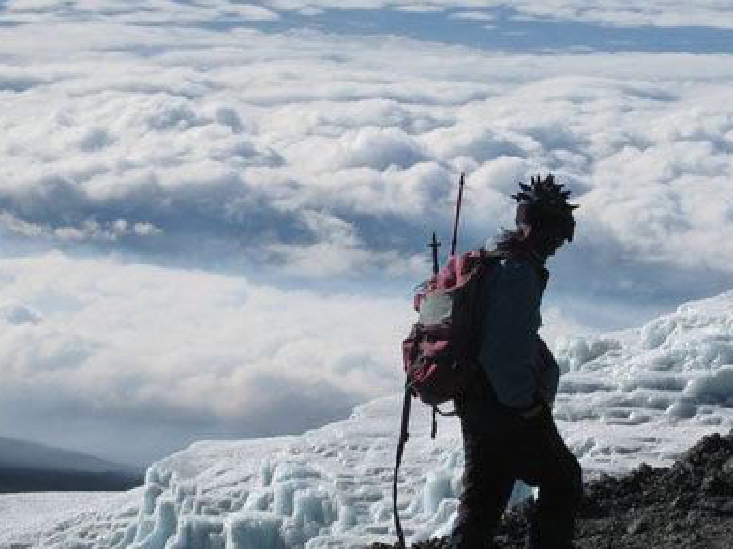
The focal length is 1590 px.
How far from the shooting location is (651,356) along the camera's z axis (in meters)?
26.8

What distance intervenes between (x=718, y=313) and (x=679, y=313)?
85 centimetres

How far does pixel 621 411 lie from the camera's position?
24858mm

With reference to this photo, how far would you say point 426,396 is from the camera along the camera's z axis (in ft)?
23.7

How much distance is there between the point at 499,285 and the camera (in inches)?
280

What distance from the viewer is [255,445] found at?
34.1 m

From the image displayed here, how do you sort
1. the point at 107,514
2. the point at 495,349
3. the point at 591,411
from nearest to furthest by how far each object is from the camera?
the point at 495,349 → the point at 591,411 → the point at 107,514

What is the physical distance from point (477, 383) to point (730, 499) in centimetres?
388

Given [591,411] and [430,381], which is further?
[591,411]

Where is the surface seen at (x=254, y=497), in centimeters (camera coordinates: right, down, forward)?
(-201, 399, 2847)

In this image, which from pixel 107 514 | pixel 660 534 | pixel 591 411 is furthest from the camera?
pixel 107 514

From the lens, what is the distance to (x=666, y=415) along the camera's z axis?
951 inches

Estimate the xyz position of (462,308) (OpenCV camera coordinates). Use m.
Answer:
(0.43, 0.15, 7.16)

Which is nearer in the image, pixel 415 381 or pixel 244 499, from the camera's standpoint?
pixel 415 381

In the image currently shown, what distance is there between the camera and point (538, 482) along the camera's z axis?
750 centimetres

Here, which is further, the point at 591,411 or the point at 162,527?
the point at 162,527

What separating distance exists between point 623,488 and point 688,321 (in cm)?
1728

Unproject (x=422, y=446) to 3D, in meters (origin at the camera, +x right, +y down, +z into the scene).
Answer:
(1.03, 3.15, 28.95)

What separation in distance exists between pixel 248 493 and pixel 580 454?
8.66m

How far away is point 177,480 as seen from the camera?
3145 cm

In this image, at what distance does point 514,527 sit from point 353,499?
50.8 feet

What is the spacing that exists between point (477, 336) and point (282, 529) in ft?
66.3

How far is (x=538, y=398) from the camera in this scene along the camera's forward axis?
7.24m
